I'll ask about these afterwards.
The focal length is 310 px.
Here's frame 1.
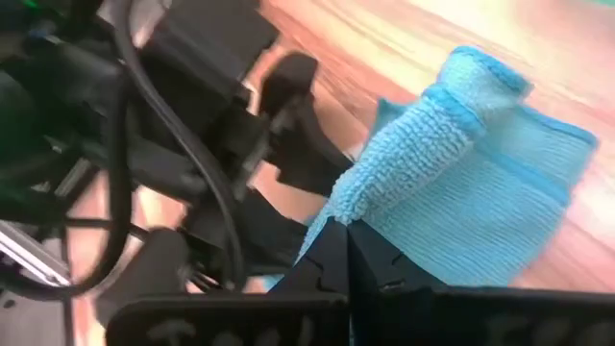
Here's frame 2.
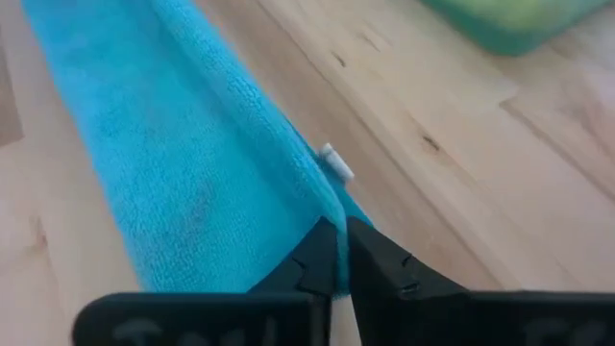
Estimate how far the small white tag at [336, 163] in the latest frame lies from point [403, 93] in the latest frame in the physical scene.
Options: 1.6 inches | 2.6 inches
2.6 inches
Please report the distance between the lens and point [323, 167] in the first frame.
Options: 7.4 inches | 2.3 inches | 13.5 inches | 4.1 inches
7.4 inches
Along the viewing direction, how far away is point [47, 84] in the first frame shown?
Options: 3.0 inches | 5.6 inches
5.6 inches
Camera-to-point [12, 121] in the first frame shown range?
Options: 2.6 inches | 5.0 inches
5.0 inches
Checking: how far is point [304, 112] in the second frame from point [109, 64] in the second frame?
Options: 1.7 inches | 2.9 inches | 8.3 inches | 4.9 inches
4.9 inches
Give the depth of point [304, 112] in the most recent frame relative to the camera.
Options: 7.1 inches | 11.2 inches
7.1 inches
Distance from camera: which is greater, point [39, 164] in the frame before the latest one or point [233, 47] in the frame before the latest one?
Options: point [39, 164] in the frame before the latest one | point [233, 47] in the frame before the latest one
point [39, 164] in the frame before the latest one
